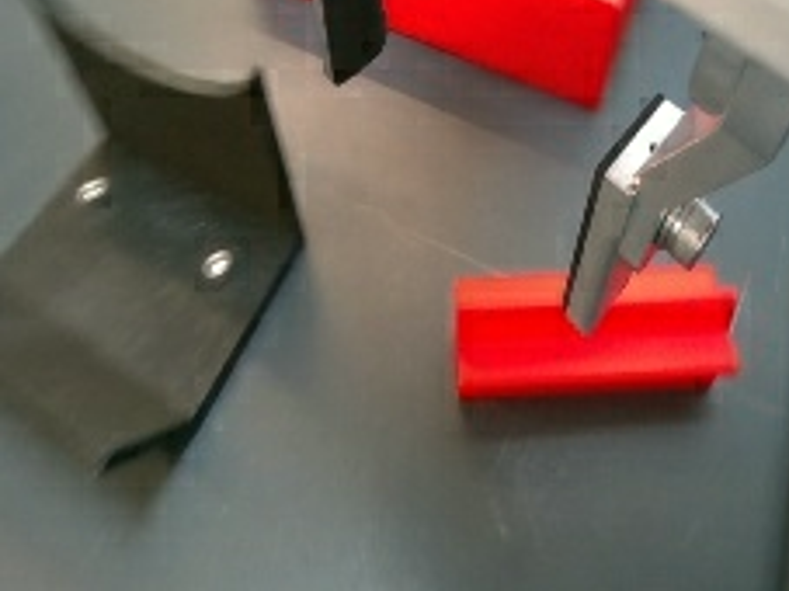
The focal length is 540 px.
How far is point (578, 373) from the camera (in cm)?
19.6
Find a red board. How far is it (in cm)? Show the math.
Location: (669, 332)
Edge pixels: (458, 340), (729, 325)
Apparent size = √((729 − 458)² + (340 − 325)²) = 271 px
Actual size ≈ 10.0 cm
Depth = focal length × actual size / apparent size = 540 × 10.0 / 271 = 19.9 cm
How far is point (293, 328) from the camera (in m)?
0.230
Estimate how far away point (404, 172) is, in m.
0.268
